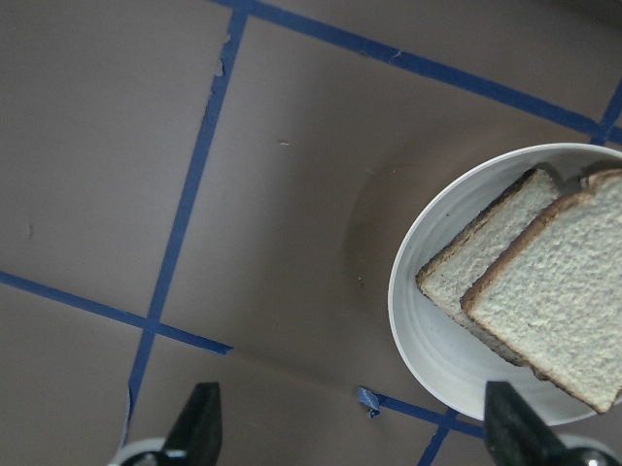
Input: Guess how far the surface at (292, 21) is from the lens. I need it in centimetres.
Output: 27.7 centimeters
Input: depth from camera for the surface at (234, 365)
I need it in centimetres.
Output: 34.8 centimeters
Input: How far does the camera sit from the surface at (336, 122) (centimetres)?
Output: 29.2 centimeters
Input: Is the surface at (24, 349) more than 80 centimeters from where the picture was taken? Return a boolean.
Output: false
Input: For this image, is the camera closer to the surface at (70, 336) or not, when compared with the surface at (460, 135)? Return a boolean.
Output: false
